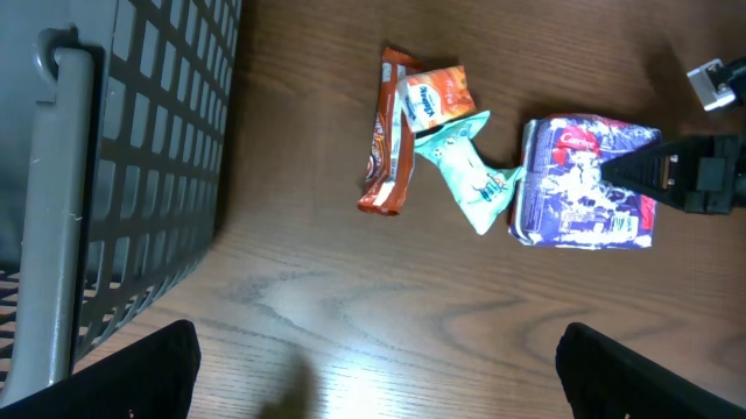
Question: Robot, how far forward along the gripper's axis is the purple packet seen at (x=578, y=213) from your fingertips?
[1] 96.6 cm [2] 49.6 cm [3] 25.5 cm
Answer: 3

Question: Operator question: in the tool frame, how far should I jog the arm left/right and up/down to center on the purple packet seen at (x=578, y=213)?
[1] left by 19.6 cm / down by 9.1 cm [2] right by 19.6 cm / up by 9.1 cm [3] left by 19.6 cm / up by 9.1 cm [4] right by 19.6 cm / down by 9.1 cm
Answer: 4

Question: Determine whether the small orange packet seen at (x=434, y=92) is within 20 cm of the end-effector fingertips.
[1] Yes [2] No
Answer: 2

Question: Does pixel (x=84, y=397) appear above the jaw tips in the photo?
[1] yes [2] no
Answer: 2

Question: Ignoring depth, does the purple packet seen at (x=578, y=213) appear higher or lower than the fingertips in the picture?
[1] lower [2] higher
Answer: 2

